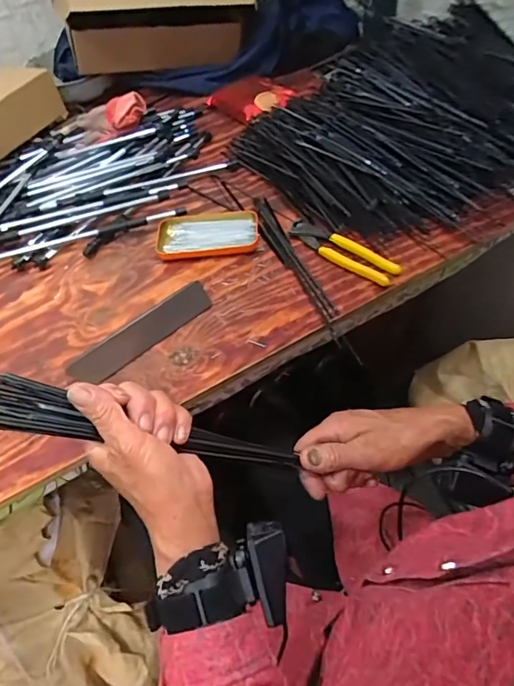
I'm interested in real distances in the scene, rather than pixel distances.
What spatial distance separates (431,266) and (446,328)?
53.0 cm

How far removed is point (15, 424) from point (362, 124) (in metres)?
0.668

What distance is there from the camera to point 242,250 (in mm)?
693

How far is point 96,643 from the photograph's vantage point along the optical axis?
0.776 metres

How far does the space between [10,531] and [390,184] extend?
2.462 ft

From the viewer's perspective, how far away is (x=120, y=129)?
84.6cm

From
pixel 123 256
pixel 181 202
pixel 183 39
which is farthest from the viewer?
pixel 183 39

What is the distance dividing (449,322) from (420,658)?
0.964 m

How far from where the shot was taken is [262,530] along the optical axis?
37.0cm

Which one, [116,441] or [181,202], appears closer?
[116,441]

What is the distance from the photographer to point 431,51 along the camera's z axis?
2.671 feet

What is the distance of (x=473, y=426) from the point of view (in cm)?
42.5

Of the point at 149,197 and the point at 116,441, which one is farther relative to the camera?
the point at 149,197

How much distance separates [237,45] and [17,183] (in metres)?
0.553

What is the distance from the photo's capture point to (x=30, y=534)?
2.337 feet

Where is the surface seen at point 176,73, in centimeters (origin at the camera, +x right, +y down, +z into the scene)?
(-17.1, -57.1, 102.3)

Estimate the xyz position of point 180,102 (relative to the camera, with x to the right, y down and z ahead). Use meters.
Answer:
(-0.165, -0.520, 1.045)

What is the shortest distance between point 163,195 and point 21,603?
2.293 ft

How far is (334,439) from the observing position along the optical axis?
43.2 centimetres

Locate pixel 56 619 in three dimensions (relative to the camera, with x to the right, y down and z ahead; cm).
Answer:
(-33.3, 45.7, 80.2)

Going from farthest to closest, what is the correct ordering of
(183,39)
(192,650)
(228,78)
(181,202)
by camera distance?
(228,78)
(183,39)
(181,202)
(192,650)

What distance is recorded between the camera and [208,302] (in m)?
0.643

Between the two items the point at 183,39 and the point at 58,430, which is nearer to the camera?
the point at 58,430
